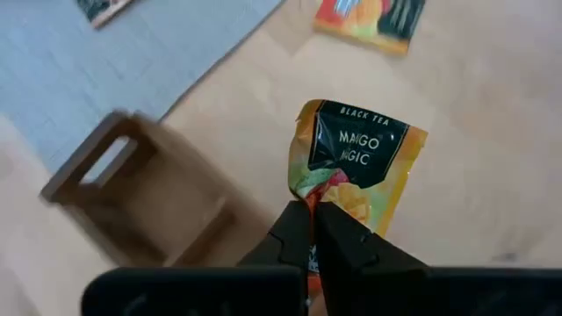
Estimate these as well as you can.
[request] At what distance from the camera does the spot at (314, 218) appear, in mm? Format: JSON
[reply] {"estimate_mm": 90}
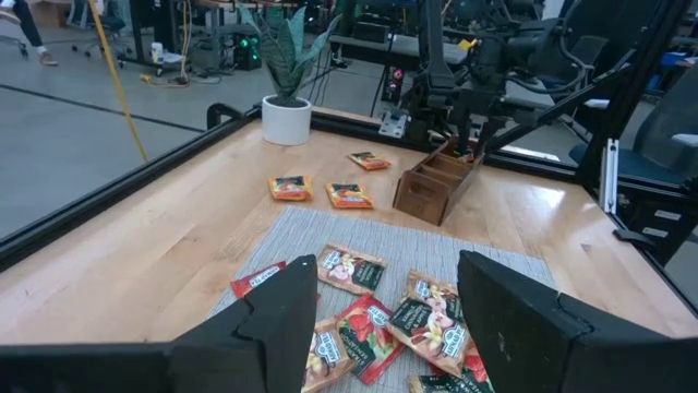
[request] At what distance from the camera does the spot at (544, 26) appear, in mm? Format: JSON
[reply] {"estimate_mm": 478}
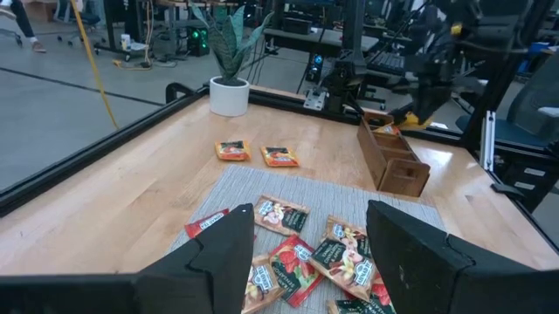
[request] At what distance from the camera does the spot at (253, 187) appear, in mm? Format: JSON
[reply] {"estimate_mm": 445}
